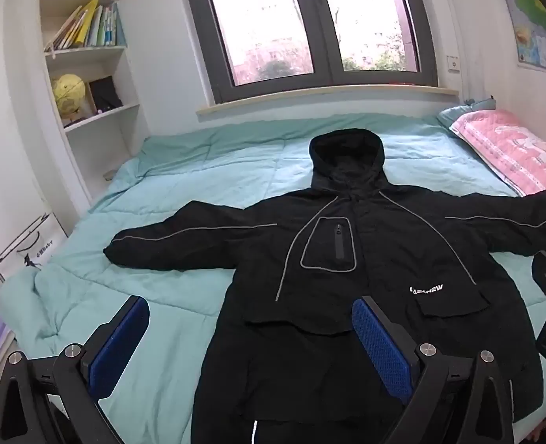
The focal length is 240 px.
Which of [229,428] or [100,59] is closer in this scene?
[229,428]

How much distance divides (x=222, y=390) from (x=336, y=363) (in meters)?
0.161

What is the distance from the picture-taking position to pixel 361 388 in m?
0.252

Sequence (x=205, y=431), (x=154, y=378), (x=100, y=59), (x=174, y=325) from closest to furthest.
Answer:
(x=205, y=431) < (x=154, y=378) < (x=174, y=325) < (x=100, y=59)

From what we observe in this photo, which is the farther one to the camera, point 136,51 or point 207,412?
point 136,51

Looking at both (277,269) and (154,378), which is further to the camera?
(277,269)

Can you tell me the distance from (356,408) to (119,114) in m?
1.712

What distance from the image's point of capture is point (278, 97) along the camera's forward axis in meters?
1.102

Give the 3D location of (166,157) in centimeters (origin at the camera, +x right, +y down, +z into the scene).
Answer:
(-56.9, -35.1, 119.3)

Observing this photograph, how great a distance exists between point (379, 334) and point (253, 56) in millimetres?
1422

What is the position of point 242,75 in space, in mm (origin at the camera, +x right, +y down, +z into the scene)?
(-156, -831, 1197)

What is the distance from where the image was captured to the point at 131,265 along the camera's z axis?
0.549m

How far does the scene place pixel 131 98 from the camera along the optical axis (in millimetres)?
1145

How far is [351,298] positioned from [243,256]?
23.2 cm

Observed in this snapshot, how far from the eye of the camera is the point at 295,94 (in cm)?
108.6

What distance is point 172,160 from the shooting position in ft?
3.836

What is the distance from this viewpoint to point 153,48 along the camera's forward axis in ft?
3.224

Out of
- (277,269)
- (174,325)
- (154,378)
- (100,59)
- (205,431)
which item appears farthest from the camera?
(100,59)

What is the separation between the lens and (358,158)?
2.580 ft

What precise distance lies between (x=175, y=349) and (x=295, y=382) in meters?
0.203

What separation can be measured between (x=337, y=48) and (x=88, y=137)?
142.6 cm

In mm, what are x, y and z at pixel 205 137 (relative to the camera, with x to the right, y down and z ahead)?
(-353, -449, 1211)

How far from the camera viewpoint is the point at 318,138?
2.599 ft
